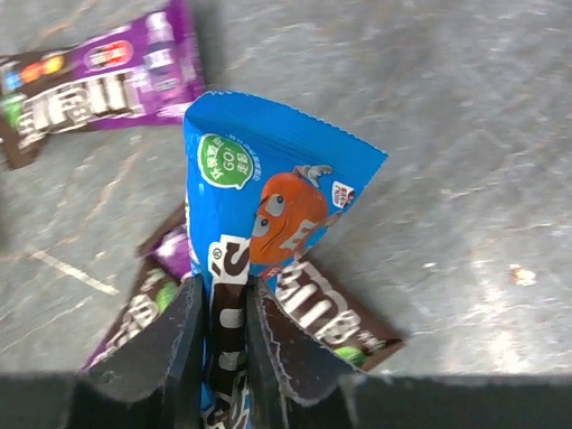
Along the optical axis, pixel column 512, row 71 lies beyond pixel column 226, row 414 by 7.9 cm.
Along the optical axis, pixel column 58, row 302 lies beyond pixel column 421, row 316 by 5.7 cm.
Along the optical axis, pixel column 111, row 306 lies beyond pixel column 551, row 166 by 6.4 cm.
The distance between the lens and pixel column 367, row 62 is 21.7 cm.
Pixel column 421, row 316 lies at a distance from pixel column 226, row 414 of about 12.1 cm.
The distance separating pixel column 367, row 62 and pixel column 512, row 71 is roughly 5.6 cm.
